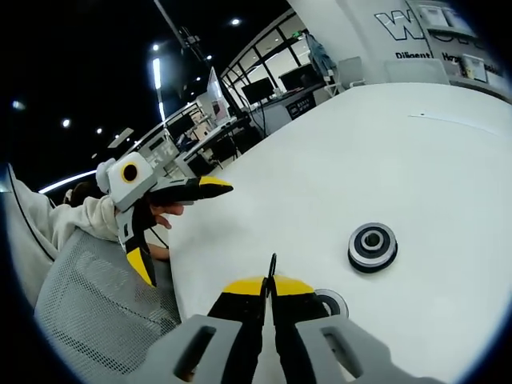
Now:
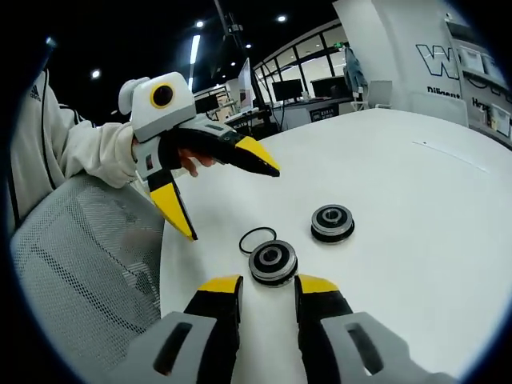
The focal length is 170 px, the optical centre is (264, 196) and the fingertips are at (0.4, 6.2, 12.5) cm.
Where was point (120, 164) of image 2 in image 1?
[108, 227]
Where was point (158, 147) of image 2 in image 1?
[132, 216]
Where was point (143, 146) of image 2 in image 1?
[123, 215]
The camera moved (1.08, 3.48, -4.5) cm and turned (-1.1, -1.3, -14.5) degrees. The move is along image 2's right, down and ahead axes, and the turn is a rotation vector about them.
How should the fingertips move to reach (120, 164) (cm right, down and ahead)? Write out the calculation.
In image 1: (108, 227)
Lens distortion: too large to triangulate
Depth by eye ~ 18.1 cm
Right of the camera ~ -21.4 cm
Down from the camera ~ -4.8 cm
Offset = (right, down, depth) - fingertips = (-21.4, -4.8, 18.1) - (0.4, 6.2, 12.5) = (-21.8, -11.0, 5.6) cm
Would the fingertips close on that exact spot? no
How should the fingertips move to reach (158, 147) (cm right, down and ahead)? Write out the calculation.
In image 1: (132, 216)
Lens distortion: too large to triangulate
Depth by eye ~ 13.9 cm
Right of the camera ~ -10.5 cm
Down from the camera ~ -4.8 cm
Offset = (right, down, depth) - fingertips = (-10.5, -4.8, 13.9) - (0.4, 6.2, 12.5) = (-10.9, -11.0, 1.4) cm
Would the fingertips close on that exact spot? no
